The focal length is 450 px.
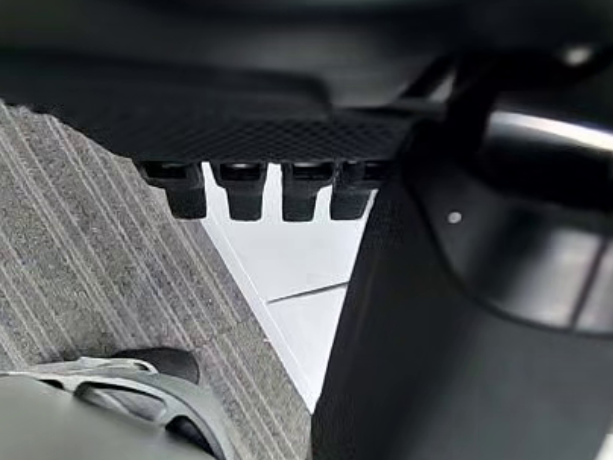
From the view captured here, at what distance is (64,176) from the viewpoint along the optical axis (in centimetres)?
54.7

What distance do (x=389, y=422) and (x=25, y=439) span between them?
0.281 ft

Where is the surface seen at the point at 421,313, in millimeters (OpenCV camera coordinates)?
(12, 9, 47)

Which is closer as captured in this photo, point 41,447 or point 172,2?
point 172,2

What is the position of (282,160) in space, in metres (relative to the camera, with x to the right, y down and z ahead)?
(-0.004, -0.012, 0.080)

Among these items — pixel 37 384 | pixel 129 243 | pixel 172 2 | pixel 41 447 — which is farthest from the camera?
pixel 129 243

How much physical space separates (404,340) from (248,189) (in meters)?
0.09

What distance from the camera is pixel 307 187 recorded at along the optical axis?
12.1 cm

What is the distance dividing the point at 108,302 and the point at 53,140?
0.676ft

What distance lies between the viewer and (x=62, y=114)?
0.06 m

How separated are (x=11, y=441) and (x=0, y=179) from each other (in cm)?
53.8

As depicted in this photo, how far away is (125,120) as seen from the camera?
0.204 feet

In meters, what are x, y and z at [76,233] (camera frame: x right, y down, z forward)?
(-0.277, 0.004, 0.538)

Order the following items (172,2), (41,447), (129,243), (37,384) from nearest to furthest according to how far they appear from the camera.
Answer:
1. (172,2)
2. (41,447)
3. (37,384)
4. (129,243)

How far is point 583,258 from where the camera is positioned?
0.04m

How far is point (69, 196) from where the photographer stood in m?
0.54

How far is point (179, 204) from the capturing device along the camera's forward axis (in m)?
0.14

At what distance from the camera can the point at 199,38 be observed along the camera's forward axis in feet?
0.14

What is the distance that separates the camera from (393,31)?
45mm

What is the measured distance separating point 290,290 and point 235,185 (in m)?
0.28

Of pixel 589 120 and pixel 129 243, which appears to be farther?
pixel 129 243

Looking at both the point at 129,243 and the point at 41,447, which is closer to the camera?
the point at 41,447

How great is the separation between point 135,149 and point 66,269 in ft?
1.72
